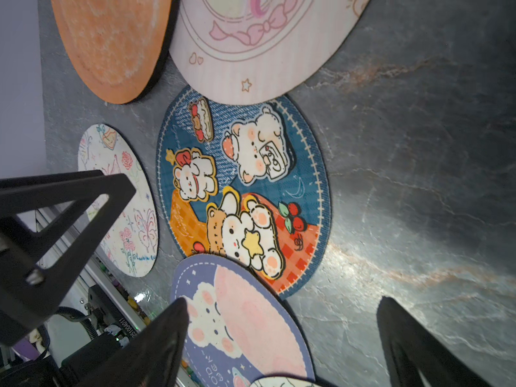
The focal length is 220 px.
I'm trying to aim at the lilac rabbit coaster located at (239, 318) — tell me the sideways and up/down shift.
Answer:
4.0 cm left / 10.3 cm down
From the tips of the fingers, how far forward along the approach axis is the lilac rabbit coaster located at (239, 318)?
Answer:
6.8 cm
